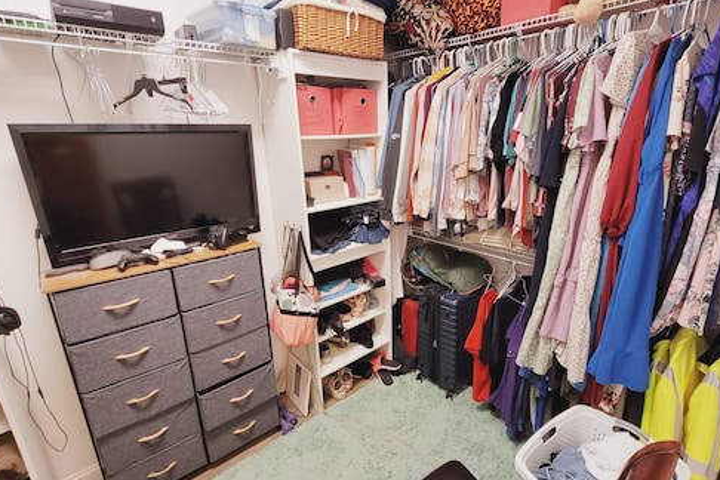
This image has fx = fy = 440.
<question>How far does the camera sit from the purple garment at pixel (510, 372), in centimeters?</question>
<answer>199.9 cm</answer>
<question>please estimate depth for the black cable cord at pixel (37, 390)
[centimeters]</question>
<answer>172.4 cm</answer>
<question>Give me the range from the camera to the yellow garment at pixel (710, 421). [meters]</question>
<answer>1.412 m</answer>
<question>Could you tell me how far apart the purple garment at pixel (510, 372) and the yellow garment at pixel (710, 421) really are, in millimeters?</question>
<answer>756 mm</answer>
